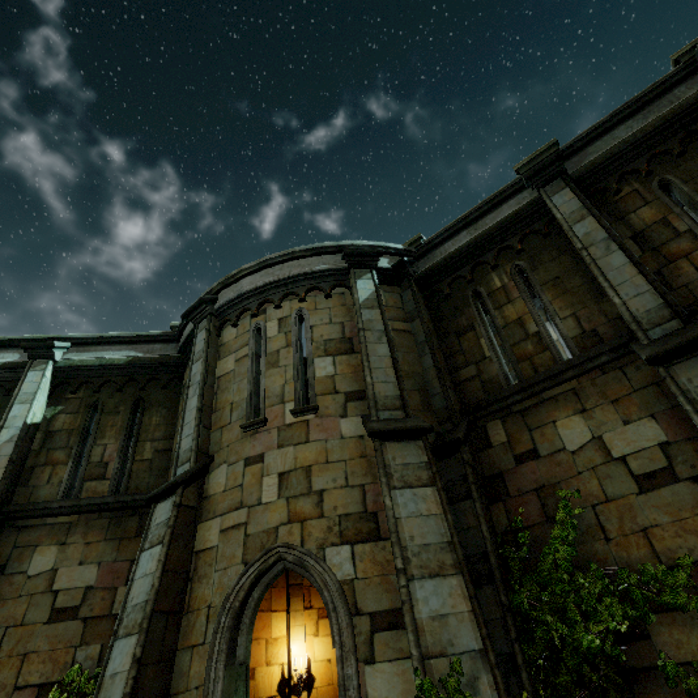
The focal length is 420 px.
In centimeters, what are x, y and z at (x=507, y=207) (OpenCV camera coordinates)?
(349, -312, 906)

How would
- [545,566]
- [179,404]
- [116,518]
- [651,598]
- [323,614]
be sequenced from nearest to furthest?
[651,598] < [545,566] < [116,518] < [179,404] < [323,614]

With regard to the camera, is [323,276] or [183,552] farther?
[323,276]

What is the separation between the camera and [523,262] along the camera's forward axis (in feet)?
27.2

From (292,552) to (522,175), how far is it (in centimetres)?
860

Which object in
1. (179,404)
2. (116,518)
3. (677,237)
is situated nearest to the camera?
(677,237)

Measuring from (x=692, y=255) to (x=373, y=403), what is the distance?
18.1ft

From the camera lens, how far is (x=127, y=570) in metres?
8.16

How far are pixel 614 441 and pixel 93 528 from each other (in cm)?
963

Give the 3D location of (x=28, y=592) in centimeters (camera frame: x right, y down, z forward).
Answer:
(-583, 442, 780)

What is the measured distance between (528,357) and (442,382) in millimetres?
1591

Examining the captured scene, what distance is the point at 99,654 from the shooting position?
7.27 metres

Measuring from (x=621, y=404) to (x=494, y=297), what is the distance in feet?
10.4

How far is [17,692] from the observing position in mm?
6882

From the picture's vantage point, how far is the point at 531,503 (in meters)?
6.28

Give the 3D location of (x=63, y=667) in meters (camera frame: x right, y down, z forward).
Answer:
(-4.72, 5.26, 7.12)

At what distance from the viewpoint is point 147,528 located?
286 inches

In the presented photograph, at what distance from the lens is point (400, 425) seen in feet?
21.9

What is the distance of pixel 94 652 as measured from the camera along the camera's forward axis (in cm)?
728

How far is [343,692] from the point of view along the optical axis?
4998 mm

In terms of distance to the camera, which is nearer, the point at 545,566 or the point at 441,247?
the point at 545,566

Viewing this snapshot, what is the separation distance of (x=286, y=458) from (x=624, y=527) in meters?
4.95
